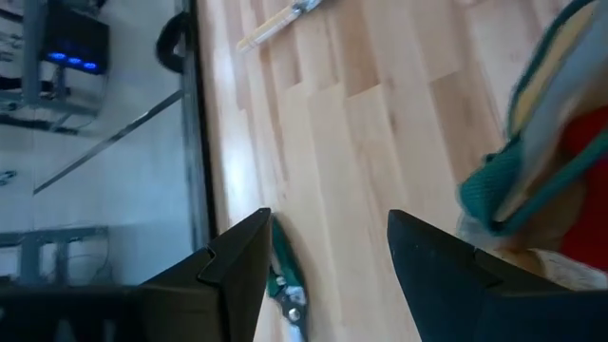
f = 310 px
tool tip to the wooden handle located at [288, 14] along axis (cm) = 34.7
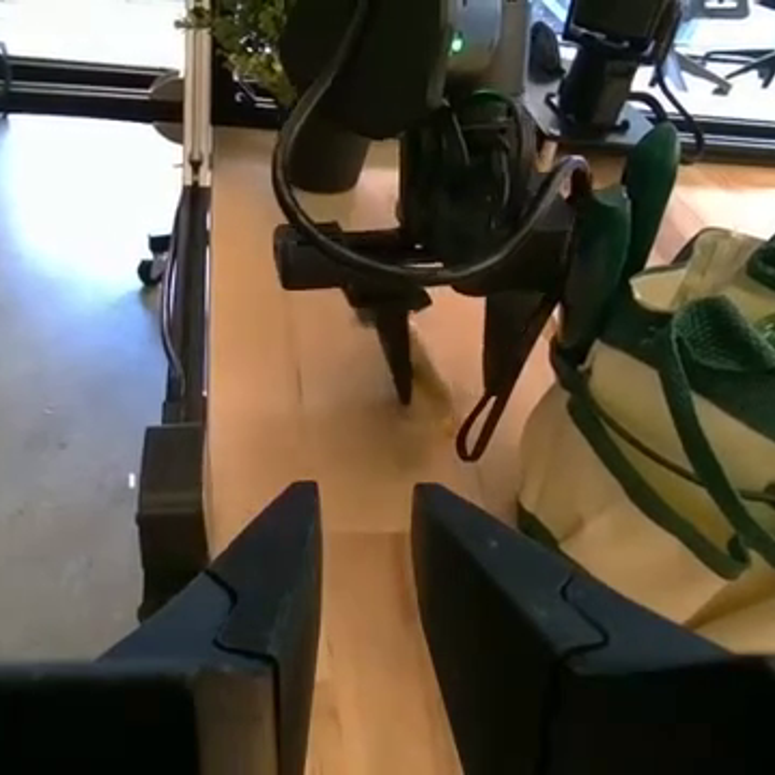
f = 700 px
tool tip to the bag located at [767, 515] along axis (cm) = 8.8
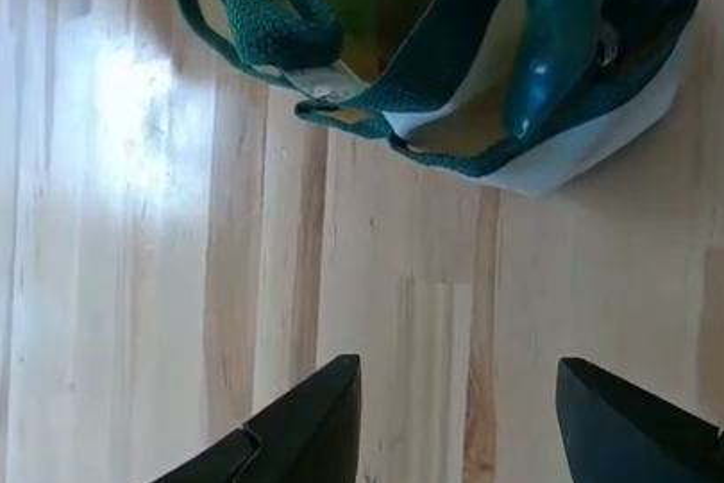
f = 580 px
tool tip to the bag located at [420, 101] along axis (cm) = 4.9
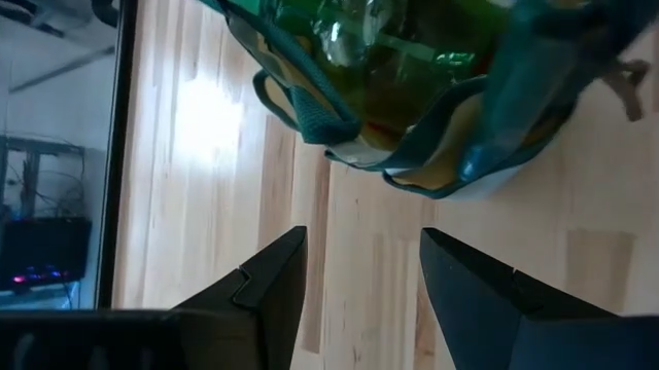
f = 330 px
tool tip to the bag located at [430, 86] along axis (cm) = 7.0
